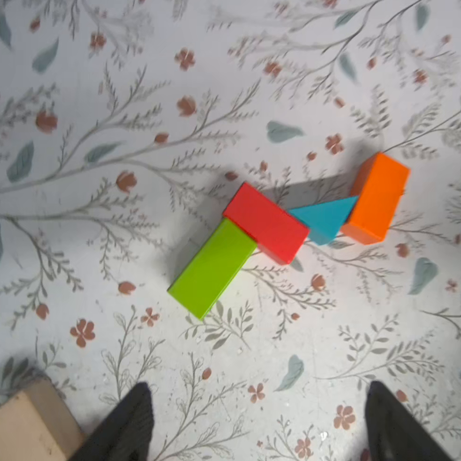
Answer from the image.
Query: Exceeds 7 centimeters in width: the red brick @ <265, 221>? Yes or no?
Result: no
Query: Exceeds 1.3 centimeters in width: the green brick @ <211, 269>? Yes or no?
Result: yes
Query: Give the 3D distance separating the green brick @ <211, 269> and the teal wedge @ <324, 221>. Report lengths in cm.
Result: Best guess: 8.5 centimeters.
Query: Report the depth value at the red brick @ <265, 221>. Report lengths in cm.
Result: It's roughly 22.3 centimeters from the lens.
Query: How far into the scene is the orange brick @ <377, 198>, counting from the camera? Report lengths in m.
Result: Its depth is about 0.236 meters.
